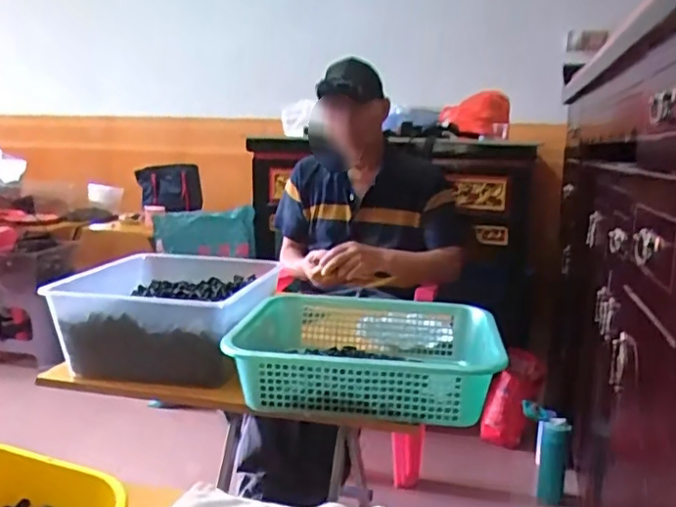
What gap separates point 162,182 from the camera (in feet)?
8.770

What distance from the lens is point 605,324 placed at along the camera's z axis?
121.2 centimetres

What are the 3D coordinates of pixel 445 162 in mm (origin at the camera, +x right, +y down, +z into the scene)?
(369, -310, 1954)

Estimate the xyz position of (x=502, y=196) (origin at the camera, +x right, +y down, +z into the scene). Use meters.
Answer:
(0.564, -0.197, 1.944)

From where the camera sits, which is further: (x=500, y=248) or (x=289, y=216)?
(x=500, y=248)

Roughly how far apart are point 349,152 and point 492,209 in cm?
55.7

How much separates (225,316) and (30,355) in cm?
184.4

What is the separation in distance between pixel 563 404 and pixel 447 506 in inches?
15.39

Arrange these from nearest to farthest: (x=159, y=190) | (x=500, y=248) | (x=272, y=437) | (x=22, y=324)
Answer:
(x=272, y=437)
(x=500, y=248)
(x=22, y=324)
(x=159, y=190)

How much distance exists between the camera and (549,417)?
1.425m

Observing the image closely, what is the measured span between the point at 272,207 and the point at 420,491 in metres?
1.142

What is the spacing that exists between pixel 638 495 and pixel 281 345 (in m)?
1.073

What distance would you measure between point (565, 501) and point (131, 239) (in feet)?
6.194

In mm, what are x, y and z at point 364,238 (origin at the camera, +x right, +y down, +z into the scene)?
(80, -46, 1733)

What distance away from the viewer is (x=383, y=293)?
1617 millimetres

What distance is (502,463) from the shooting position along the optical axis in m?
1.711

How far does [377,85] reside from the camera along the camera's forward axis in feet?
5.159

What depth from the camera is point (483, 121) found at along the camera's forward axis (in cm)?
227.4

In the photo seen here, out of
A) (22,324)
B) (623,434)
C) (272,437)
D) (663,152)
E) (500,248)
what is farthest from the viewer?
(22,324)

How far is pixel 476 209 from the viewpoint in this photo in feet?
6.402

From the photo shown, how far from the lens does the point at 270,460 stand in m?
1.143

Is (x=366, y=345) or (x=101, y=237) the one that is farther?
(x=101, y=237)

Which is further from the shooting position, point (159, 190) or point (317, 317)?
point (159, 190)
